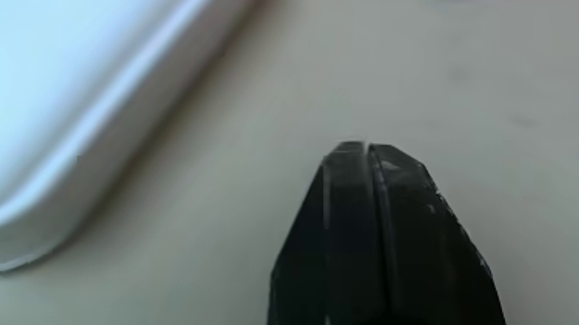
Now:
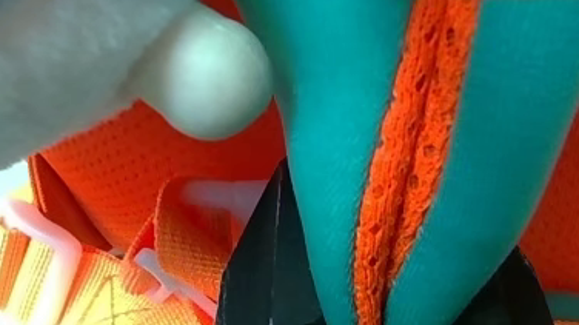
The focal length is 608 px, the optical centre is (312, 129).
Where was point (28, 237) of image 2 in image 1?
out of view
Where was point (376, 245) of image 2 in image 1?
moved
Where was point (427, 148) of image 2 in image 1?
out of view
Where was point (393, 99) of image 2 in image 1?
out of view
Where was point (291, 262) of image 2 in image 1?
moved
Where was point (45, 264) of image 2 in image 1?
out of view
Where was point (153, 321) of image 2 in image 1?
out of view
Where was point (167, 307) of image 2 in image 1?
out of view
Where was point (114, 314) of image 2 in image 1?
out of view
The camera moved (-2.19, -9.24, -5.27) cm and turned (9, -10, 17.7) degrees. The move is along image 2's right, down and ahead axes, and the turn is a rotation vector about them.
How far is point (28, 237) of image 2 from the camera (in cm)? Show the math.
Same point in image 1: out of view, so can't triangulate
Estimated depth ≈ 13.1 cm
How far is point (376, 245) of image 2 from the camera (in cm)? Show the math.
Same point in image 1: it moved, so can't triangulate
Estimated depth ≈ 7.3 cm
